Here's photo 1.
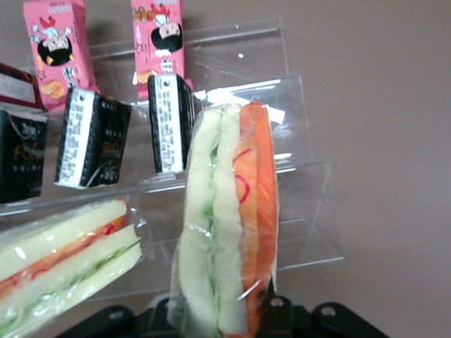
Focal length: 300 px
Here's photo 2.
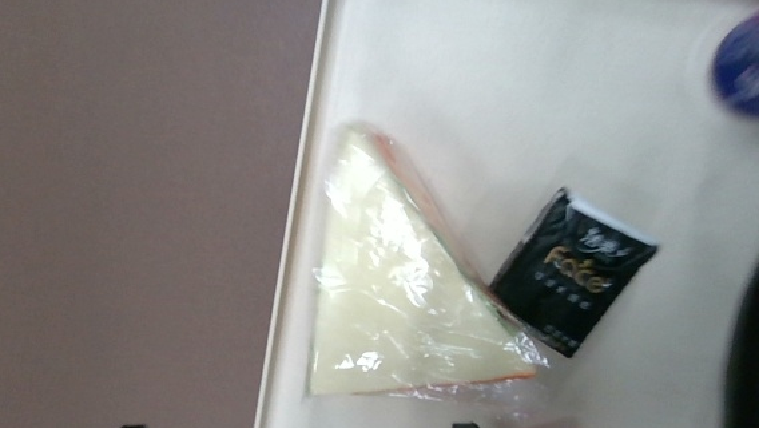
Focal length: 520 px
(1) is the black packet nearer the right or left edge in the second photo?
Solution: right
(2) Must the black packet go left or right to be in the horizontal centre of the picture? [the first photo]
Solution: right
